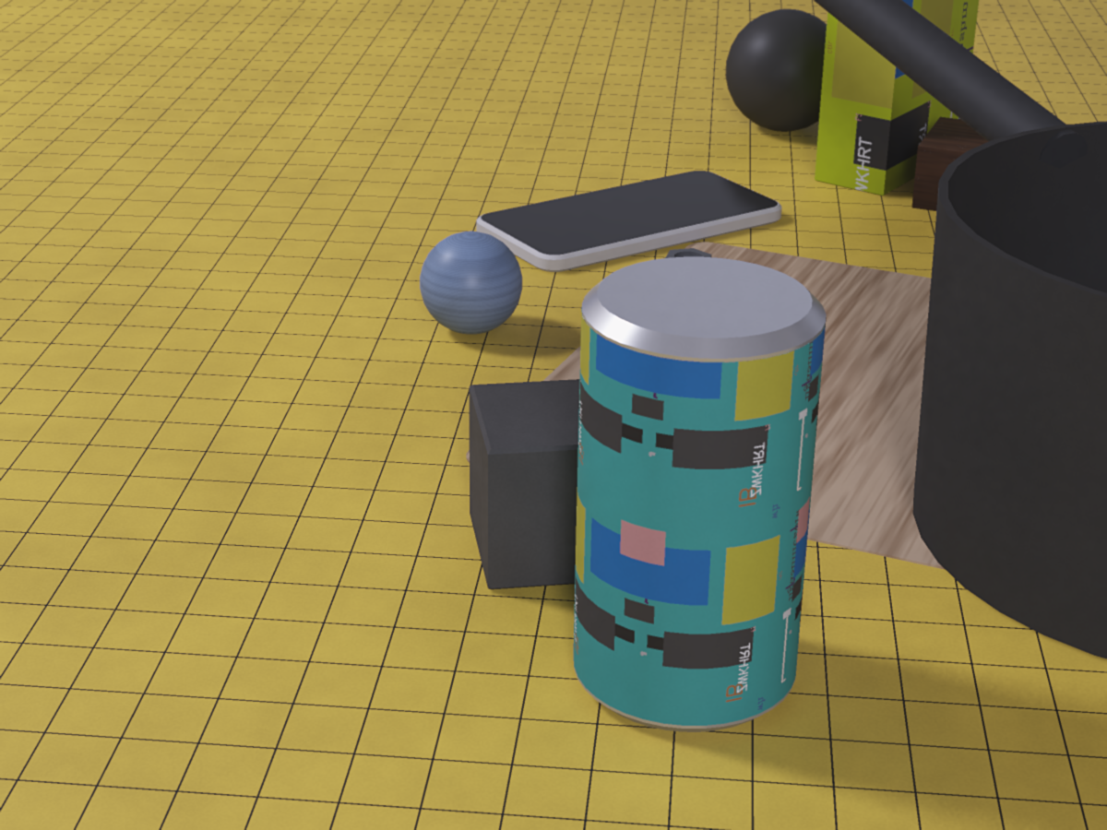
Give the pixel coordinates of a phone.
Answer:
[628,219]

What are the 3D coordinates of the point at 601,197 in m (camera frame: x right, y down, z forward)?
(0.023, -0.106, 0.924)

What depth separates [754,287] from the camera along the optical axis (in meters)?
0.515

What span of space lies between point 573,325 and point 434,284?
0.220 feet

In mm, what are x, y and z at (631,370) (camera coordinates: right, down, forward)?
(20, -12, 490)

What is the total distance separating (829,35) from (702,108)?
159 mm

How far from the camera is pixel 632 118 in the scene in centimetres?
107.3

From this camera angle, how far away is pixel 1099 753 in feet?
1.738

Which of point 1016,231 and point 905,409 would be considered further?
point 905,409

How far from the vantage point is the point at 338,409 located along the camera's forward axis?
0.723 metres

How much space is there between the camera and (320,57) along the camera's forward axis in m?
1.181

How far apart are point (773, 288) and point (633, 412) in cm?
5.5

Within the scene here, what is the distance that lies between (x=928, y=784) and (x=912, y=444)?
0.209m

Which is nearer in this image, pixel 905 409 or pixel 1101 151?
pixel 1101 151

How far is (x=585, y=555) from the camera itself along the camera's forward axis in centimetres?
53.0

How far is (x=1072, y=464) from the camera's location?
555mm

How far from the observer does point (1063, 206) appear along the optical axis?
68.8 cm

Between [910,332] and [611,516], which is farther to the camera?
[910,332]
